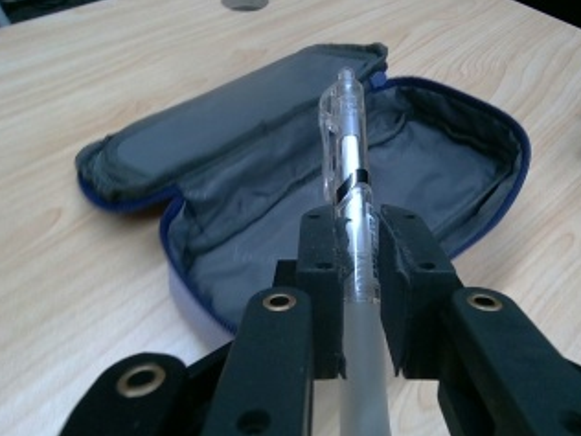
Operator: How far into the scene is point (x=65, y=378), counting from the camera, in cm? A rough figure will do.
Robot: 19 cm.
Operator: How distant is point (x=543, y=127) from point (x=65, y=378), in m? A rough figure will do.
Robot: 0.36 m.
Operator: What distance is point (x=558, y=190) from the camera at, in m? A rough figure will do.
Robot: 0.27 m.
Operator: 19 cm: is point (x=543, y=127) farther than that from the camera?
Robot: Yep.
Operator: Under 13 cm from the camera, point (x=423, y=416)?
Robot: Nope.
